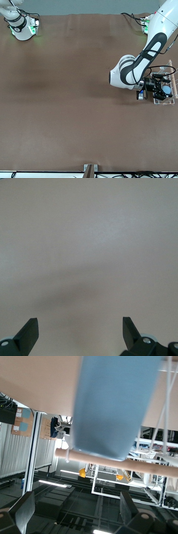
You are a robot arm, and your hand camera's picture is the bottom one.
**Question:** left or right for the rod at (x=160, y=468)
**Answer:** Right, no doubt.

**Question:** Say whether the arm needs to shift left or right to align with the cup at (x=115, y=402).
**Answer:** From what I can see, right.

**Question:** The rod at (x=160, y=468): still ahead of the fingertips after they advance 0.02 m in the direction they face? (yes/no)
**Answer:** no

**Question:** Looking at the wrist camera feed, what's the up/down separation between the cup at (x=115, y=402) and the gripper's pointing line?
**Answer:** 0.10 m up relative to the gripper axis.

